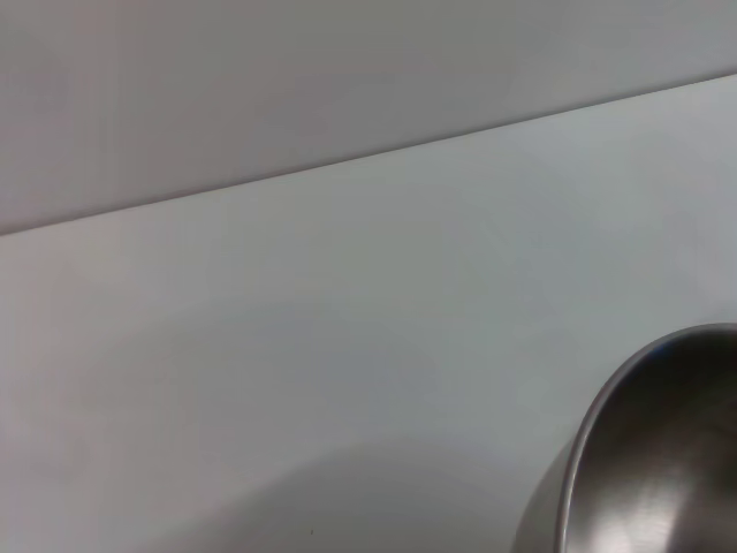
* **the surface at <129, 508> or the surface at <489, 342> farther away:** the surface at <489, 342>
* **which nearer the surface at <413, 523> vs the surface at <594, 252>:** the surface at <413, 523>
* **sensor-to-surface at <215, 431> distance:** 32 centimetres
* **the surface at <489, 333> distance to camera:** 39 centimetres
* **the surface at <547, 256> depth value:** 44 centimetres
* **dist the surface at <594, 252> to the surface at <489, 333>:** 11 centimetres
